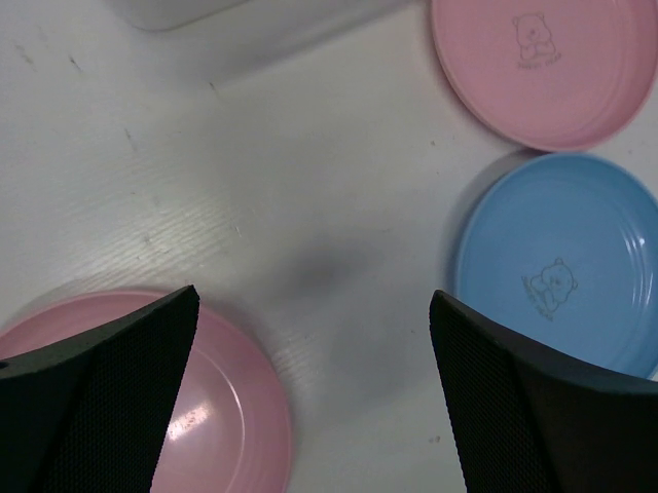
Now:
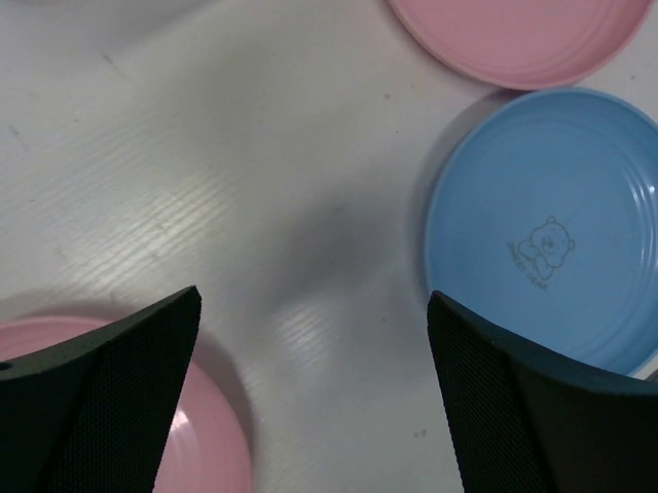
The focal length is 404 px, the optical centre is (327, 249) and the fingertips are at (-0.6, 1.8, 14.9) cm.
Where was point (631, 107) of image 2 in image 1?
[629, 174]
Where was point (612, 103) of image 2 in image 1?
[613, 169]
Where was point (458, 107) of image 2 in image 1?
[488, 158]
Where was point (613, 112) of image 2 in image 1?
[613, 177]
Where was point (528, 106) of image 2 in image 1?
[546, 165]
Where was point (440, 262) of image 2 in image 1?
[467, 286]
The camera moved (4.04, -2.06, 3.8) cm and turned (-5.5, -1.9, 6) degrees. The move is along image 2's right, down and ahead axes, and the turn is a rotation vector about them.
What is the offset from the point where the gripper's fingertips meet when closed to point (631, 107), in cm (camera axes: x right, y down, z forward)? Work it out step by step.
Same point in image 1: (629, 174)
Lens distortion: small
Corrected for the turn = (629, 174) rotated by (5.5, 1.9, -6) degrees = (647, 97)
Disparity in x = 647 - 631 = 16 px
Pixels from centre = 647 - 327 = 320 px
Depth = (focal length · move right - pixels from centre · move ahead) / disparity = (404 · 4.04 - 320 · 3.8) / 16 = (1632.16 - 1216) / 16 = 416.16 / 16 = 26.0 cm
Right of the camera ≈ 19.9 cm
Down from the camera ≈ -9.2 cm
Offset = (right, down, depth) - fingertips = (19.9, -9.2, 26.0) - (-0.6, 1.8, 14.9) = (20.5, -11.0, 11.1) cm
Between the fingers? no
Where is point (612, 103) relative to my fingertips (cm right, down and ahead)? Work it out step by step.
Same point in image 1: (613, 169)
Lens distortion: small, but the shift is too small to rely on once the turn is undone
Estimated depth ≈ 25.4 cm
Right of the camera ≈ 18.2 cm
Down from the camera ≈ -9.3 cm
Offset = (right, down, depth) - fingertips = (18.2, -9.3, 25.4) - (-0.6, 1.8, 14.9) = (18.8, -11.1, 10.5) cm
Between the fingers? no
